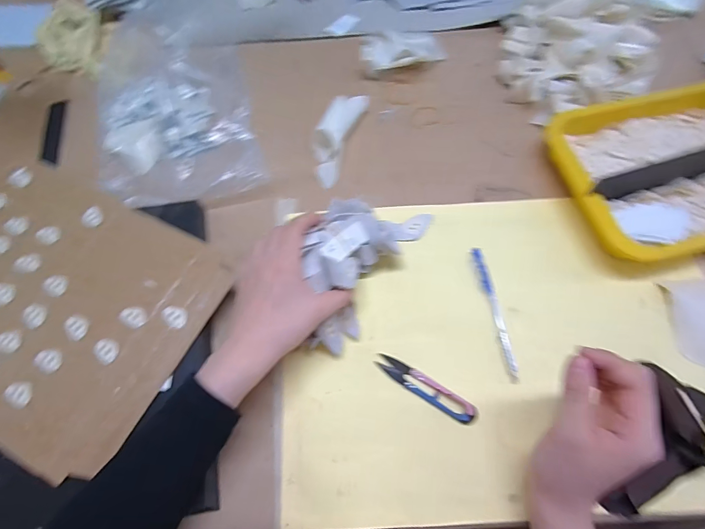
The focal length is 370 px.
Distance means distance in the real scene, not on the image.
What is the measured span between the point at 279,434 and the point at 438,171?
0.348 m

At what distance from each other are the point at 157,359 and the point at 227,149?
25.2 centimetres

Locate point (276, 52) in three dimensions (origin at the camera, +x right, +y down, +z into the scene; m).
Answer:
(-0.107, -0.295, 0.526)

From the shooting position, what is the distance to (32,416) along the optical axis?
0.315 metres

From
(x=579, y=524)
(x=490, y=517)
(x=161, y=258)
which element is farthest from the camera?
(x=161, y=258)

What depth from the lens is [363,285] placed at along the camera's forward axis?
15.62 inches

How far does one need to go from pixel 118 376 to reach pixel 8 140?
13.89 inches

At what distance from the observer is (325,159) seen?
454 mm

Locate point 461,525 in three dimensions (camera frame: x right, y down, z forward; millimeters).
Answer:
(90, 217, 303)

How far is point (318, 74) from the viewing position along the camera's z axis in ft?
1.694

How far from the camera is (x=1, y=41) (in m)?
0.557

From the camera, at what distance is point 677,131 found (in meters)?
0.453

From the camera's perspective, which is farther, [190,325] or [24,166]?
[24,166]

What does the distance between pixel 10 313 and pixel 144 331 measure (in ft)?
0.440

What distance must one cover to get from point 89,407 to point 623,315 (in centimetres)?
50.9

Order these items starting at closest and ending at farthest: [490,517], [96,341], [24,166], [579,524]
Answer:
[579,524], [490,517], [96,341], [24,166]

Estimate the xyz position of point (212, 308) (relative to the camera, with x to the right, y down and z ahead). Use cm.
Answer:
(-13.9, 4.4, 36.4)

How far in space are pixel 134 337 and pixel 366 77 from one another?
1.415ft

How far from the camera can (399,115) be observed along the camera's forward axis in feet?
1.615

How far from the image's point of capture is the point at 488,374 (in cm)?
35.4

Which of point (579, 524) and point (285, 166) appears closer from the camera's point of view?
point (579, 524)

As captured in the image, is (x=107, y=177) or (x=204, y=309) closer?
(x=204, y=309)

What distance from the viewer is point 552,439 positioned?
271 millimetres
